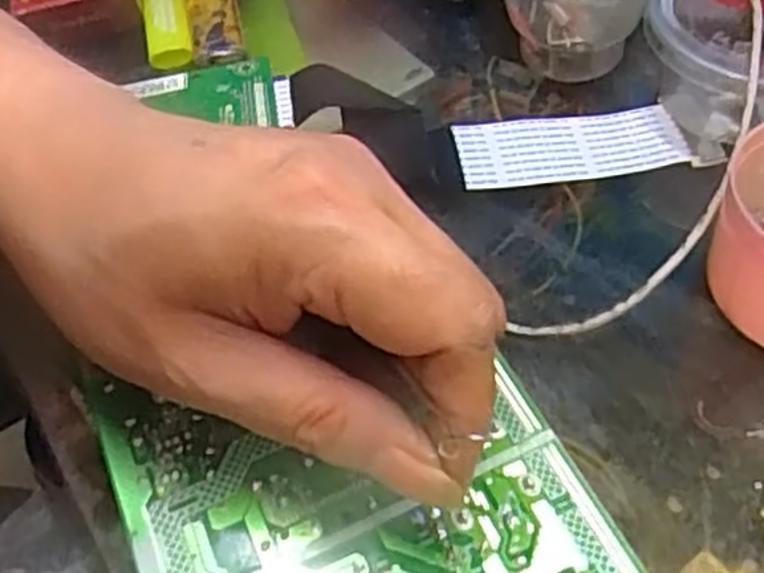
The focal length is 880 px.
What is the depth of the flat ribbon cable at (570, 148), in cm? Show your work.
Endpoints: (458, 160), (683, 136)
Real size ≈ 8.8 cm
Size in pixels = √((683 - 458)² + (160 - 136)²) = 226 px
Depth = focal length × real size / size in pixels = 880 × 8.8 / 226 = 34.3 cm
